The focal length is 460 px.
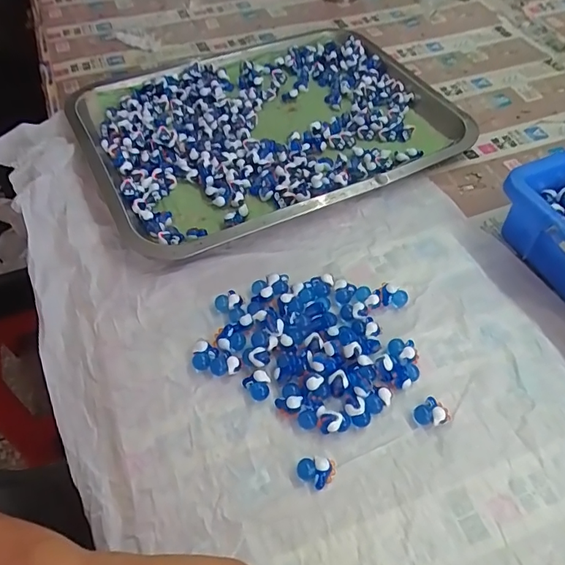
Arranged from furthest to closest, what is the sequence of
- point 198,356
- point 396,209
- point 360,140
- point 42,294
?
point 360,140
point 396,209
point 42,294
point 198,356

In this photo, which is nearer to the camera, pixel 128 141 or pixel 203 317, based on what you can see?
pixel 203 317

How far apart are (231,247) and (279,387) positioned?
0.399 ft

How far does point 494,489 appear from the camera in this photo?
27.1cm

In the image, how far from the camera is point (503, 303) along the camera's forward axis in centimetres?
34.8

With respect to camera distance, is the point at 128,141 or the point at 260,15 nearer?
the point at 128,141

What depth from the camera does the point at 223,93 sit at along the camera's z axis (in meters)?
0.492

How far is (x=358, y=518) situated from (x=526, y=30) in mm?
631

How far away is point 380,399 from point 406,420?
2.2cm

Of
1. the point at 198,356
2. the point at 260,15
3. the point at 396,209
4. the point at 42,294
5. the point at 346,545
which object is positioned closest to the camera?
the point at 346,545

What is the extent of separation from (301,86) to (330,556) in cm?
45.1

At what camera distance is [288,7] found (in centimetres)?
64.6

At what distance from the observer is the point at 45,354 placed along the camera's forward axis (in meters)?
0.327

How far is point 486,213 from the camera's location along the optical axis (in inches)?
15.96

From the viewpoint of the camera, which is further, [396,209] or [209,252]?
[396,209]

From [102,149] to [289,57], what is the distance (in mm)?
240

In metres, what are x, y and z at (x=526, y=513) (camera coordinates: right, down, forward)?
(0.140, 0.132, 0.263)

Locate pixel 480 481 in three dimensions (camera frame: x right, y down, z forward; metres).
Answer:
(0.117, 0.118, 0.273)

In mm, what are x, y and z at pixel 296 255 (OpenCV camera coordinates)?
(11, -22, 373)

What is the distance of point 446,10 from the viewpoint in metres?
0.624

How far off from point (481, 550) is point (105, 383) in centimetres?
24.7

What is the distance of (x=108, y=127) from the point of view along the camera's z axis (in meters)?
0.459

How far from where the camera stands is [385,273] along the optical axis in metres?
0.365
